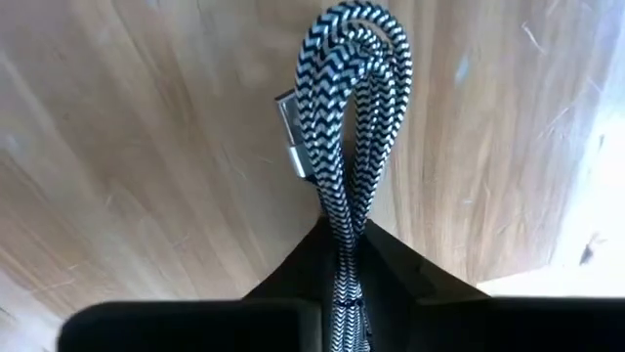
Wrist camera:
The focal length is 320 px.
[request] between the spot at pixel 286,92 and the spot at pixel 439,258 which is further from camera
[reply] The spot at pixel 439,258
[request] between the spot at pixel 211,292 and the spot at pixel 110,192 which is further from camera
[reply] The spot at pixel 211,292
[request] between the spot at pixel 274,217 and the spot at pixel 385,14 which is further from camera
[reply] The spot at pixel 274,217
